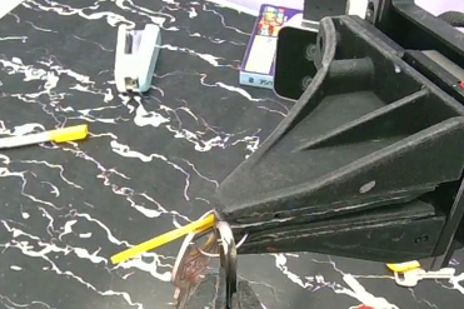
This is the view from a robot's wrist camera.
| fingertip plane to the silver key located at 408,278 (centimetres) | 16.9 |
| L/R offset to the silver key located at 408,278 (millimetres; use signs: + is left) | -162 |
